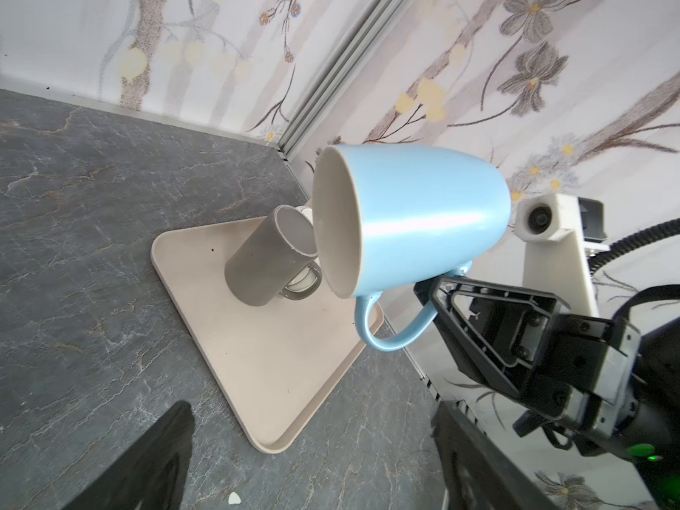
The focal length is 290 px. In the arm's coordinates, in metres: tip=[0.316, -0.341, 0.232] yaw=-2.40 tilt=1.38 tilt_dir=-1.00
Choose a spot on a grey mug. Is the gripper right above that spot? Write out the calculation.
Grey mug: at (266, 261)
Where the gripper would land: below the picture
Gap right in the picture ≈ 0.043 m
Gap up in the picture ≈ 0.213 m
Picture right, in the arm's axes = (cos(yaw), sin(yaw)) = (cos(-2.40), sin(-2.40)) = (-0.737, -0.675)
Picture up, in the arm's axes = (-sin(yaw), cos(yaw)) = (0.675, -0.737)
Move = gap right · picture right + gap up · picture up = 0.043 · (-0.737, -0.675) + 0.213 · (0.675, -0.737) = (0.112, -0.186) m
Target = tip + move = (0.316, -0.341) + (0.112, -0.186) = (0.428, -0.527) m
Distance to move = √(0.112² + (-0.186)²) = 0.217 m
Lined up (within 0.02 m)? 0.217 ≥ 0.02, so no
